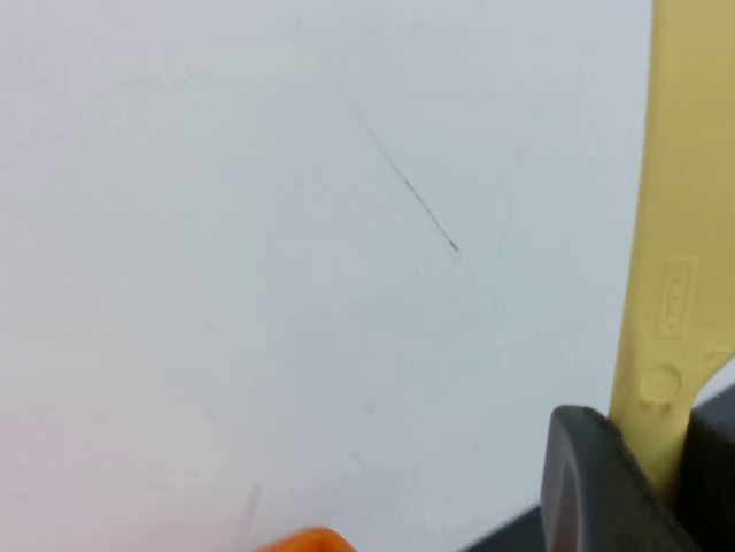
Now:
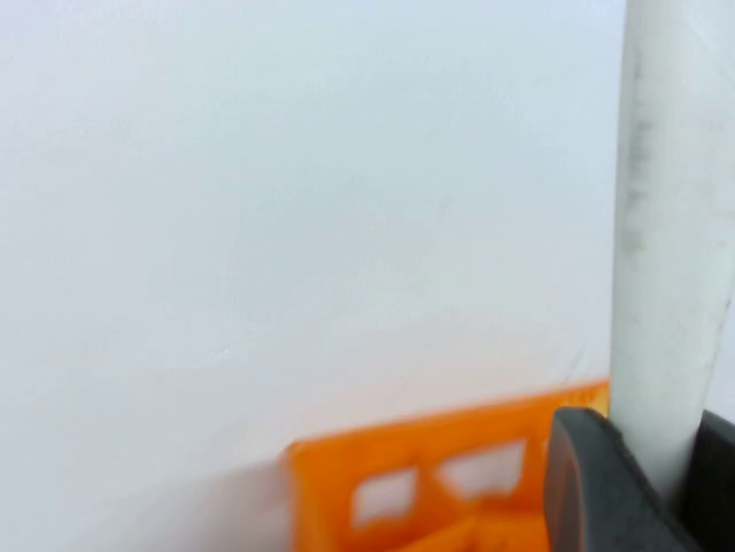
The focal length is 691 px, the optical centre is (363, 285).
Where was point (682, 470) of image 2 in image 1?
on the gripper
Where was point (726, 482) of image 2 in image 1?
on the gripper
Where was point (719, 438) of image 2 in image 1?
on the gripper
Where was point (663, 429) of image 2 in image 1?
moved
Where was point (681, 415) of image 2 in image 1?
moved
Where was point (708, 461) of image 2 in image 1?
on the gripper
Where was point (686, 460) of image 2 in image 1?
on the gripper
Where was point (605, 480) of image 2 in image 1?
on the gripper
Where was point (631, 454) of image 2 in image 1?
on the gripper
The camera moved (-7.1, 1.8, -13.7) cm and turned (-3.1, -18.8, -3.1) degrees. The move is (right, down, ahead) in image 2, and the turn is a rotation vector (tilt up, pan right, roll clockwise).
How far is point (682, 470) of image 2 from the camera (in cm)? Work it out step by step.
In image 1: it moves with the camera, so can't triangulate
Estimated depth ≈ 10.6 cm
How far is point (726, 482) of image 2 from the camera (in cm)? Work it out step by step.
In image 1: it moves with the camera, so can't triangulate
Estimated depth ≈ 9.6 cm
